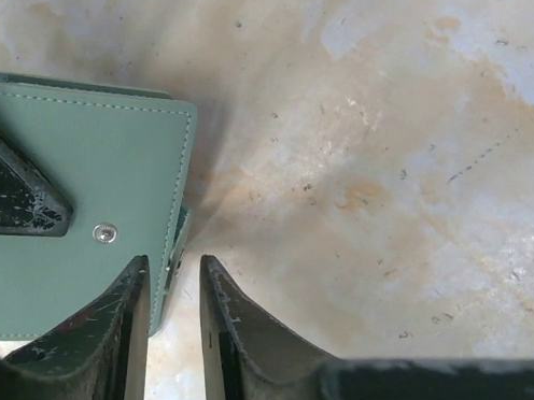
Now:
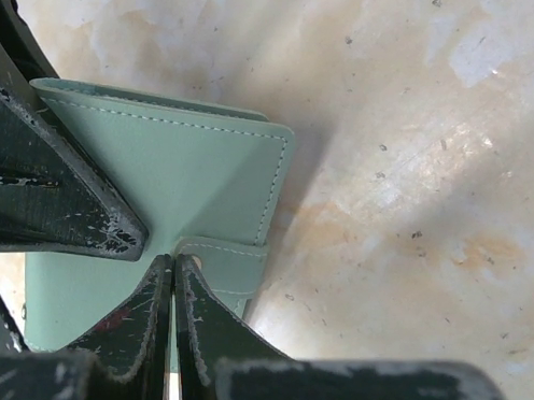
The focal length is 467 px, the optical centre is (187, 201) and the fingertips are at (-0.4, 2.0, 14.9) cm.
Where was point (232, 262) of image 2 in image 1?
[153, 229]
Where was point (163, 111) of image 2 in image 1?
[76, 94]
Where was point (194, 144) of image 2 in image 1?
[107, 123]
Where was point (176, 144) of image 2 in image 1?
[90, 124]
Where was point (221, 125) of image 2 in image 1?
[130, 104]
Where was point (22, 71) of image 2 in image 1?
out of view
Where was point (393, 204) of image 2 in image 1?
[286, 163]
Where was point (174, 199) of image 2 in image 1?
[94, 175]
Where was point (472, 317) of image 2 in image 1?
[355, 250]
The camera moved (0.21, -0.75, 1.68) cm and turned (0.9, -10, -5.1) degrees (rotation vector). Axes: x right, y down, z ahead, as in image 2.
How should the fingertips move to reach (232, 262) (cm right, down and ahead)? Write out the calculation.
Same point in image 1: (153, 229)
Lens distortion: small
With the camera's turn undone = (153, 229) rotated by (-0.9, 10, 5.1) degrees = (232, 237)
Parallax in y = 237 − 262 = -25 px
Pixels from centre = 237 − 201 = 36 px
Depth = (focal length × move down − pixels from centre × move ahead) / parallax = (467 × (-0.75) − 36 × 1.68) / (-25) = (-350.25 − 60.48) / (-25) = -410.73 / (-25) = 16.4 cm
Right of the camera = (x − centre x) × depth / focal length = (232 − 187) × 16.4 / 467 = 1.6 cm
Down from the camera = (y − centre y) × depth / focal length = (262 − 201) × 16.4 / 467 = 2.1 cm
From the fingertips = (right, down, depth) − fingertips = (1.6, 2.1, 16.4) − (-0.4, 2.0, 14.9) = (2.0, 0.1, 1.5) cm
If I closed now, would that point be between the fingertips? maybe
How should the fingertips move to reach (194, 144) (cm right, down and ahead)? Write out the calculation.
Same point in image 1: (107, 123)
Lens distortion: small
With the camera's turn undone = (107, 123) rotated by (-0.9, 10, 5.1) degrees = (196, 128)
Parallax in y = 128 − 144 = -16 px
Pixels from centre = 128 − 201 = -73 px
Depth = (focal length × move down − pixels from centre × move ahead) / parallax = (467 × (-0.75) − (-73) × 1.68) / (-16) = (-350.25 − (-122.64)) / (-16) = -227.61 / (-16) = 14.2 cm
Right of the camera = (x − centre x) × depth / focal length = (194 − 187) × 14.2 / 467 = 0.2 cm
Down from the camera = (y − centre y) × depth / focal length = (144 − 201) × 14.2 / 467 = -1.7 cm
From the fingertips = (right, down, depth) − fingertips = (0.2, -1.7, 14.2) − (-0.4, 2.0, 14.9) = (0.6, -3.7, -0.7) cm
If I closed now, would that point be between the fingertips? no
